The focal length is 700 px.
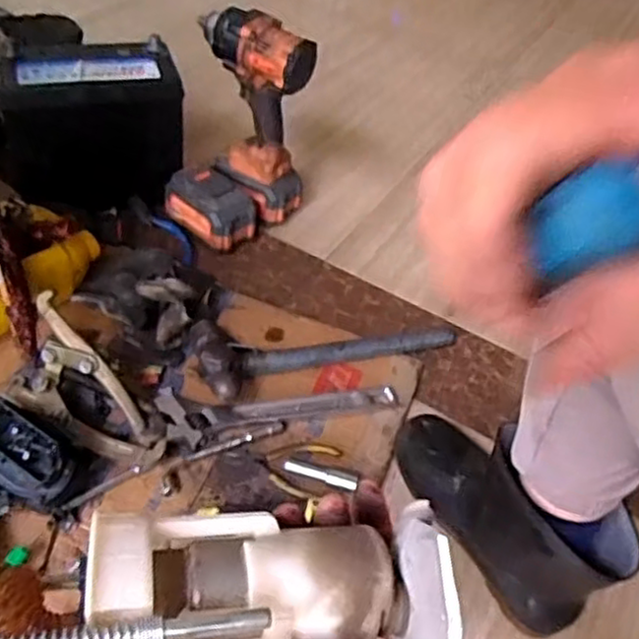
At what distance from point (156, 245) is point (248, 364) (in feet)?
0.971

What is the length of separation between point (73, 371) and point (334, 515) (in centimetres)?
55.4

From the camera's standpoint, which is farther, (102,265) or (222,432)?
(102,265)

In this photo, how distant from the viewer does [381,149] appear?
1314mm

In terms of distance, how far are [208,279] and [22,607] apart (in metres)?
0.737

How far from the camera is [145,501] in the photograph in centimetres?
71.3

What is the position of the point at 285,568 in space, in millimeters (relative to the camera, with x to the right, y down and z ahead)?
(-12, 87, 247)

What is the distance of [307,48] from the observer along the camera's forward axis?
35.64 inches

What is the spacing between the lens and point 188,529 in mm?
252

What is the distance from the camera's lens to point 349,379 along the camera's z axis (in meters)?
0.854

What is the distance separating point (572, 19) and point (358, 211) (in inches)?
39.35

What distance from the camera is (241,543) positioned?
0.257 metres

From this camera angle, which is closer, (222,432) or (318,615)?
(318,615)

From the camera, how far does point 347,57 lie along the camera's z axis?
158.9 centimetres

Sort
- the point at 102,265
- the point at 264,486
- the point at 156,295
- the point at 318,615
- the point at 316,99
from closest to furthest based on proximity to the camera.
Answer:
the point at 318,615 < the point at 264,486 < the point at 156,295 < the point at 102,265 < the point at 316,99

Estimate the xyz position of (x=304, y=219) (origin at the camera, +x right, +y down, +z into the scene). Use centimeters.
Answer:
(-2.3, -15.6, 108.7)

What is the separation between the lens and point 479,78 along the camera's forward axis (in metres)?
1.474

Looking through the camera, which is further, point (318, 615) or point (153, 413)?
point (153, 413)

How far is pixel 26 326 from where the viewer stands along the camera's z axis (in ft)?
2.480

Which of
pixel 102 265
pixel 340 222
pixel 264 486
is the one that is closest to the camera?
pixel 264 486

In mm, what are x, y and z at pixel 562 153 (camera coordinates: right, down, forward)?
(53, -36, 154)

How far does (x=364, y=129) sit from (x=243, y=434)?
2.608 ft

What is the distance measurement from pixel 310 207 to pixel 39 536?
2.071ft
